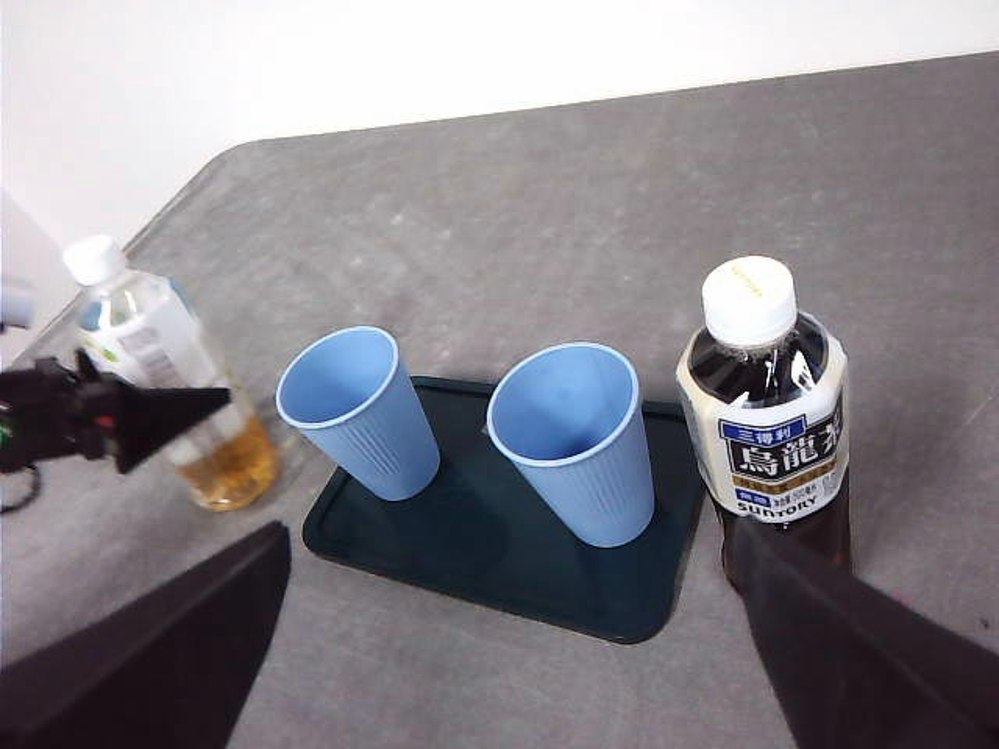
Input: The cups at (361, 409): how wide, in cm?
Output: 7 cm
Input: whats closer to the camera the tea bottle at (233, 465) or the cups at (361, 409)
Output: The cups
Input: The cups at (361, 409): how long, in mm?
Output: 120 mm
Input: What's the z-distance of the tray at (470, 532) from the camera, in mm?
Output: 457 mm
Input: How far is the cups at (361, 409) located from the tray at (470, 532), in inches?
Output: 4 in
